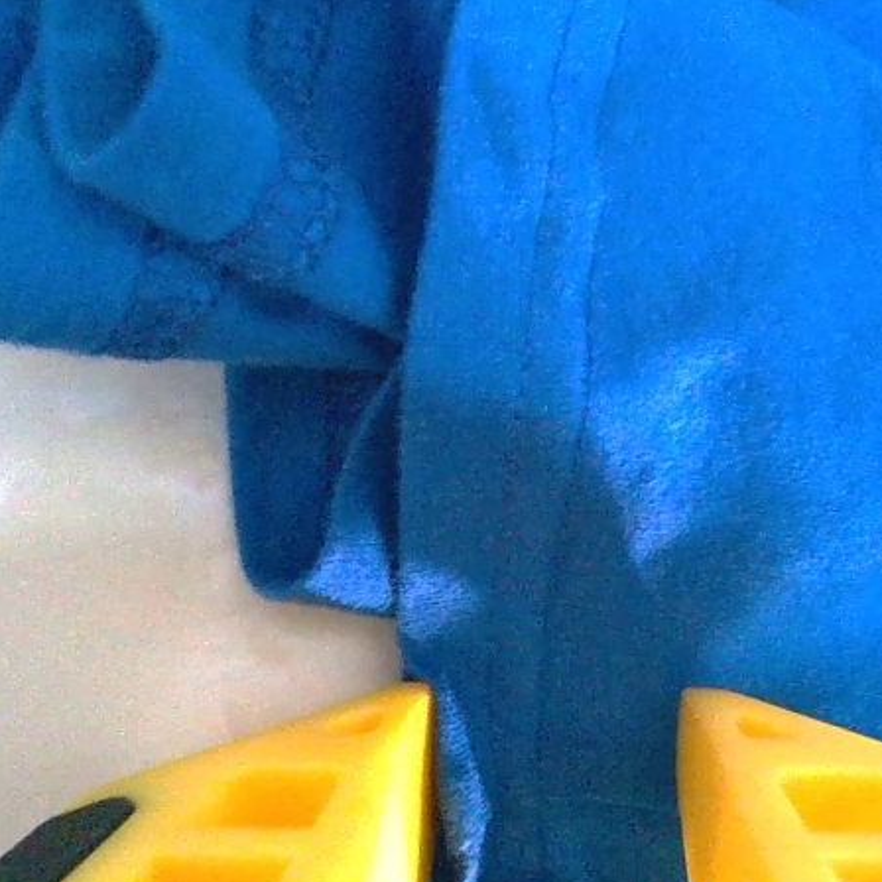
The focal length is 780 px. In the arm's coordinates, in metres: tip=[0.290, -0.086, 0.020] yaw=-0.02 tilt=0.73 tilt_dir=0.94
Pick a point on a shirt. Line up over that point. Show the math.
Shirt: pixel (760, 319)
Spot straight below the gripper: (558, 726)
Error right in the picture ≈ 0.016 m
Error up in the picture ≈ 0.047 m
Picture right, in the arm's axes = (cos(yaw), sin(yaw)) = (cos(-0.02), sin(-0.02)) = (1.000, -0.020)
Picture up, in the arm's axes = (-sin(yaw), cos(yaw)) = (0.020, 1.000)
Move = error right × picture right + error up × picture up = 0.016 × (1.000, -0.020) + 0.047 × (0.020, 1.000) = (0.017, 0.047) m
New position = tip + move = (0.290, -0.086) + (0.017, 0.047) = (0.307, -0.039) m
Length of the move = √(0.017² + 0.047²) = 0.050 m
Lined up to begin with (within 0.02 m)? 0.050 ≥ 0.02, so no
